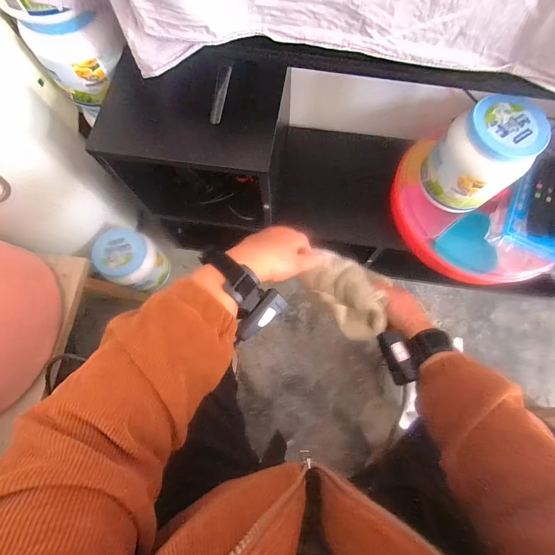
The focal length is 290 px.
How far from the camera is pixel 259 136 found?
664 millimetres

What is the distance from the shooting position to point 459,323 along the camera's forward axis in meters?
0.815

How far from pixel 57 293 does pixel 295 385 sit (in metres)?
0.557

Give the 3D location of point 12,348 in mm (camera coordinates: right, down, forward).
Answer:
(-383, 102, 428)

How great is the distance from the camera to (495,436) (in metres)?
0.293

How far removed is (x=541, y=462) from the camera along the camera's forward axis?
0.872 ft

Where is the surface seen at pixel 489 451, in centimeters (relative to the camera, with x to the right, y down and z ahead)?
(21.4, 17.5, 29.1)

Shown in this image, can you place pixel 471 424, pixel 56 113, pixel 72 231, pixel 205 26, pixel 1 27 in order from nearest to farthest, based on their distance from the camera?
pixel 471 424, pixel 205 26, pixel 1 27, pixel 56 113, pixel 72 231

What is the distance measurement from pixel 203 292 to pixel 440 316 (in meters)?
0.766

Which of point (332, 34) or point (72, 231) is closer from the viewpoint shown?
point (332, 34)

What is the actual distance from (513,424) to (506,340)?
2.104 ft

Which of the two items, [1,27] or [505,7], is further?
[1,27]

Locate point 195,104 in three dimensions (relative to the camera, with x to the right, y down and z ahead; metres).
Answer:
(-0.165, -0.351, 0.595)

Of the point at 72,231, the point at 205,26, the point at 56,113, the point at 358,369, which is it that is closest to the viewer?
the point at 205,26

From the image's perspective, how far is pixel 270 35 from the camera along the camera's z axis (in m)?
0.397

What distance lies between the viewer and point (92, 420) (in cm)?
22.5

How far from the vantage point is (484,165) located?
0.509 meters

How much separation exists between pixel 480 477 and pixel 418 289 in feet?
1.981

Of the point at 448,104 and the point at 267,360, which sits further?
the point at 267,360

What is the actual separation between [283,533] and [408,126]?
759mm

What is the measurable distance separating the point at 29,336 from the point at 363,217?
0.729 metres

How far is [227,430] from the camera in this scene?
376 millimetres

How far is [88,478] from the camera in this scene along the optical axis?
0.675 ft
